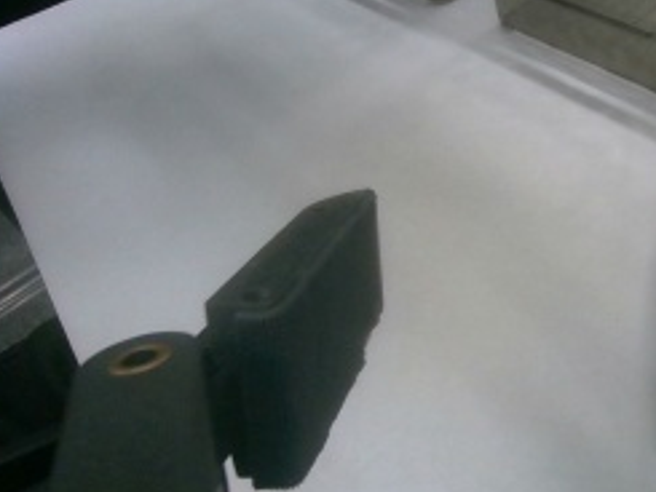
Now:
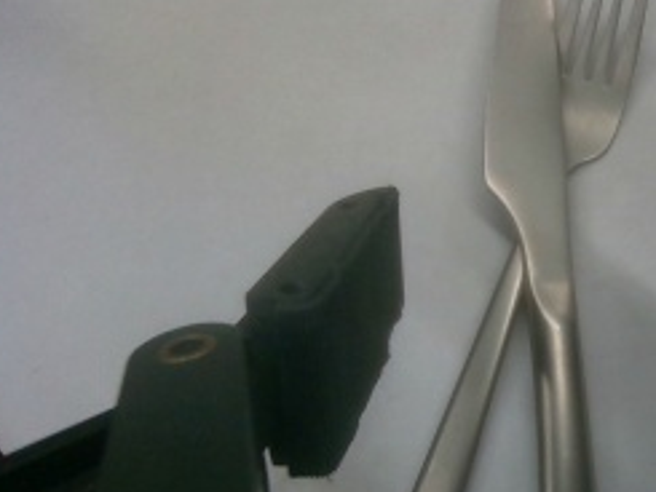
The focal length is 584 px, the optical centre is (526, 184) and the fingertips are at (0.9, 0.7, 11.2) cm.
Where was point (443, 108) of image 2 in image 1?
[624, 355]
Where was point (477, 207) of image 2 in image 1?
out of view
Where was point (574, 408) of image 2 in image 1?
out of view
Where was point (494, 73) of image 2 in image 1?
out of view
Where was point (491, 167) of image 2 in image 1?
out of view
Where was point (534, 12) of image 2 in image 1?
out of view
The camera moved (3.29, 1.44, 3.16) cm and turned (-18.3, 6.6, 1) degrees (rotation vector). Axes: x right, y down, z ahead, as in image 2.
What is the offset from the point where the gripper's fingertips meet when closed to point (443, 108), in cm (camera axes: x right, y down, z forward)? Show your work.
In image 1: (624, 355)
Lens distortion: small
With the camera's turn undone = (624, 355) rotated by (18.3, -6.6, -1) degrees = (554, 162)
Parallax in x = 554 − 443 = 111 px
Pixels from centre = 554 − 526 = 28 px
Depth = (focal length × move right − pixels from centre × move ahead) / parallax = (584 × 3.29 − 28 × 3.16) / 111 = (1921.36 − 88.48) / 111 = 1832.88 / 111 = 16.5 cm
Right of the camera = (x − centre x) × depth / focal length = (443 − 526) × 16.5 / 584 = -2.3 cm
Down from the camera = (y − centre y) × depth / focal length = (108 − 184) × 16.5 / 584 = -2.1 cm
Offset = (right, down, depth) − fingertips = (-2.3, -2.1, 16.5) − (0.9, 0.7, 11.2) = (-3.2, -2.8, 5.3) cm
Would the fingertips close on that exact spot? no
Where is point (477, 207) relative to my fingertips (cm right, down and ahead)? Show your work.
In image 1: out of view, so can't triangulate
Depth ≈ 15.2 cm
Right of the camera = (x − centre x) × depth / focal length = (477 − 526) × 15.2 / 584 = -1.3 cm
Down from the camera = (y − centre y) × depth / focal length = (207 − 184) × 15.2 / 584 = 0.6 cm
Offset = (right, down, depth) − fingertips = (-1.3, 0.6, 15.2) − (0.9, 0.7, 11.2) = (-2.2, -0.1, 4.0) cm
Would the fingertips close on that exact spot? no
